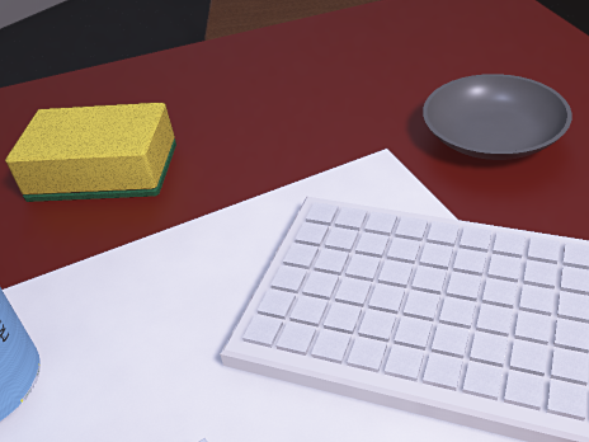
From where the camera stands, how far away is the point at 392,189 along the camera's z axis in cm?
45.1

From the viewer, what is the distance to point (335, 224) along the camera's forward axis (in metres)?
0.407

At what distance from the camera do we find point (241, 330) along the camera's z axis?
35.8 cm

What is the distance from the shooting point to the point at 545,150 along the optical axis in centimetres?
46.3

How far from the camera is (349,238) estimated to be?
1.299ft

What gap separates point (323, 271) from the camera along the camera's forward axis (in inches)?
15.01

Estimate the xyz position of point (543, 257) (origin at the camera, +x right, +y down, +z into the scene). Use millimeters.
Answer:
(139, 20, 366)

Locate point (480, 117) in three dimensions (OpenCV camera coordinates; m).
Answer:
(0.140, -0.078, 0.495)

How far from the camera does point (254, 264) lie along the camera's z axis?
1.355 ft

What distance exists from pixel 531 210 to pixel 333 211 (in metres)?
0.127

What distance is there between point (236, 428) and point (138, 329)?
0.091 metres

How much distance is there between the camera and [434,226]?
0.395m

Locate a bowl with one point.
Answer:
(496,116)

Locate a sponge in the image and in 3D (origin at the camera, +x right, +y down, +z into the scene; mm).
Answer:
(94,153), at (-134, -46, 456)

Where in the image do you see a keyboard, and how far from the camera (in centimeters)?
(557, 344), 32.4 centimeters
